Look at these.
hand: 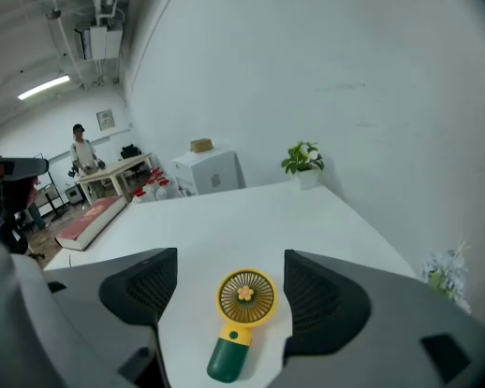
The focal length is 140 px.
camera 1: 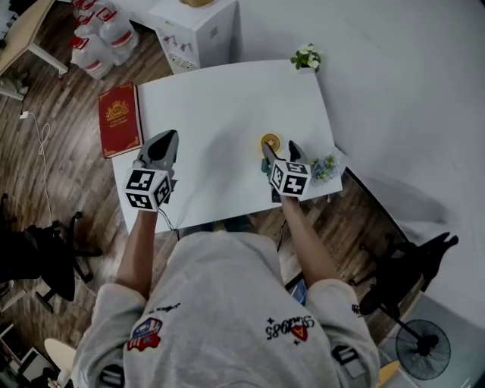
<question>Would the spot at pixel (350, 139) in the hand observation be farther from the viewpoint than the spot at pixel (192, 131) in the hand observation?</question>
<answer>Nope.</answer>
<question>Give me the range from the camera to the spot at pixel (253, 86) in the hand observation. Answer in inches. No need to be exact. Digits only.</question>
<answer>20</answer>
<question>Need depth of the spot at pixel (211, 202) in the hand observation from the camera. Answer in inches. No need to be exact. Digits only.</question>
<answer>18</answer>
